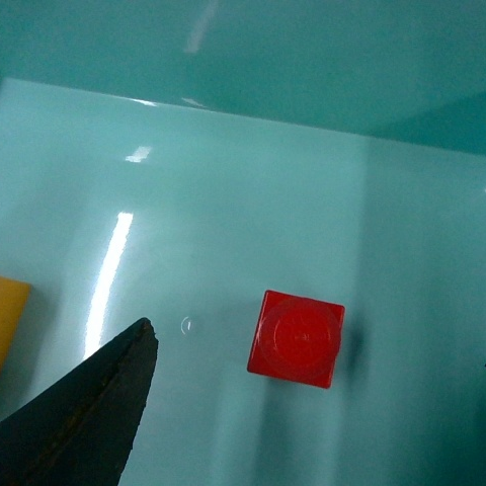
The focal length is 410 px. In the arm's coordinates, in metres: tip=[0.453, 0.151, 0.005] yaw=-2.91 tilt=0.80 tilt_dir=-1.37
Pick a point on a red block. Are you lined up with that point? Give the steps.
Red block: at (297, 339)
Going straight down, the gripper lands at: (307, 351)
Error right in the image ≈ -0.003 m
Error up in the image ≈ 0.003 m
Image right, in the arm's axes = (cos(yaw), sin(yaw)) = (cos(-2.91), sin(-2.91)) = (-0.973, -0.230)
Image up, in the arm's axes = (-sin(yaw), cos(yaw)) = (0.230, -0.973)
Move = error right * image right + error up * image up = -0.003 * (-0.973, -0.230) + 0.003 * (0.230, -0.973) = (0.004, -0.002) m
Goal = tip + move = (0.453, 0.151) + (0.004, -0.002) = (0.457, 0.149) m
Distance to move = sqrt(0.004^2 + (-0.002)^2) = 0.004 m
Lined up (within 0.02 m)? 0.004 < 0.02, so yes
